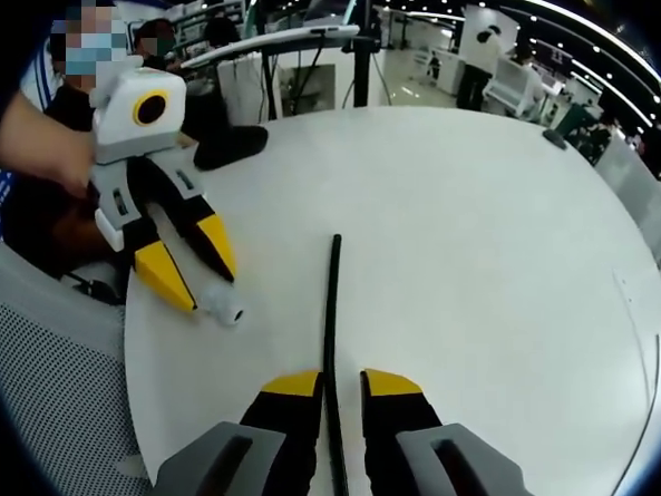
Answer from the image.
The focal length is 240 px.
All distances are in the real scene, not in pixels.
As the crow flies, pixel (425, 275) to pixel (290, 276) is 10 centimetres.
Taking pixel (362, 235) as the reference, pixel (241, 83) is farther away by 84 centimetres.
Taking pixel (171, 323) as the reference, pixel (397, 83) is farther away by 286 centimetres.
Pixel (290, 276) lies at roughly 16 centimetres from the camera.
